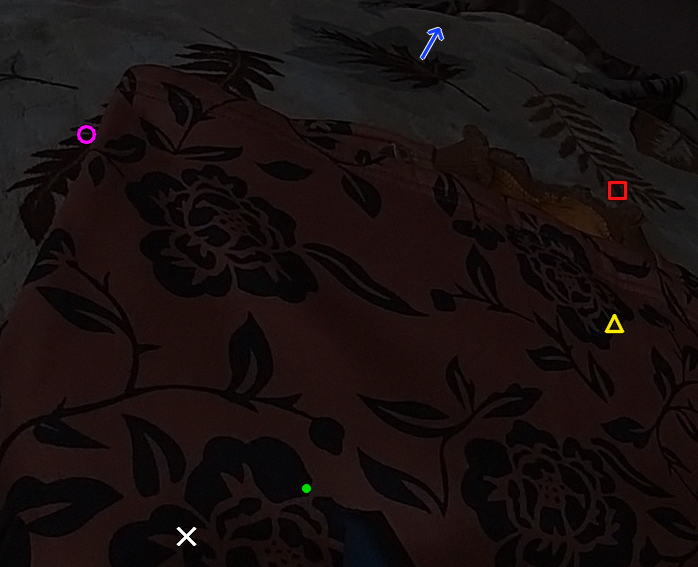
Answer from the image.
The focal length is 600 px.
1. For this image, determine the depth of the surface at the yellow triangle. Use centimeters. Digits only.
27.5
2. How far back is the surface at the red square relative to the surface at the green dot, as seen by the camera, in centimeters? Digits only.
26.6
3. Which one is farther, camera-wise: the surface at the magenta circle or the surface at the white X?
surface at the magenta circle
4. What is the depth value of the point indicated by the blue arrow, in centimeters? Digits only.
51.8
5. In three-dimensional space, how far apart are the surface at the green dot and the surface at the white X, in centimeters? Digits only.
3.7
